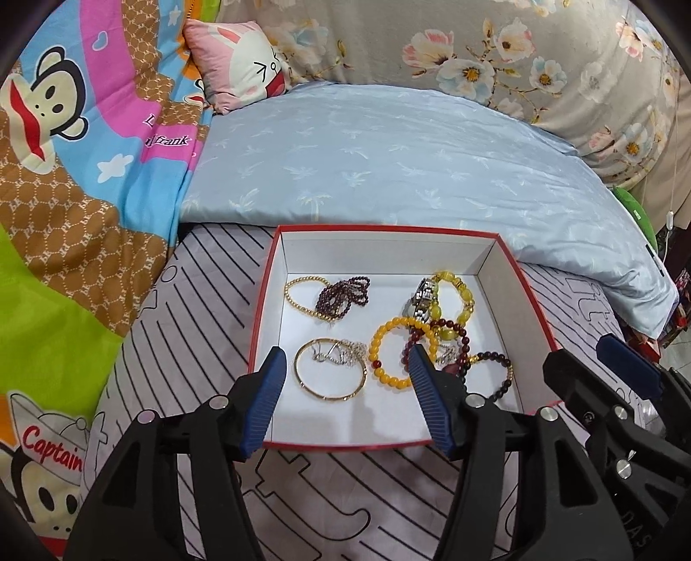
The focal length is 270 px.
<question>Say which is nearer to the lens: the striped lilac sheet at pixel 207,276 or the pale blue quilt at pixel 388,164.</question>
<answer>striped lilac sheet</answer>
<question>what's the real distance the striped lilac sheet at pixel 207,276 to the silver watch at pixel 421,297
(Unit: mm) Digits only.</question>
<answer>226</answer>
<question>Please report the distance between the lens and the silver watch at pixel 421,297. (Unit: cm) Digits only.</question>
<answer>23</answer>
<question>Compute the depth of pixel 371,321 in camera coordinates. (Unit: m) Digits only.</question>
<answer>0.24</answer>
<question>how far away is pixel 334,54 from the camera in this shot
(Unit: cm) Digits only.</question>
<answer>69</answer>
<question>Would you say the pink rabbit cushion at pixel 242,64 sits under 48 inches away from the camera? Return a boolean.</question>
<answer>true</answer>
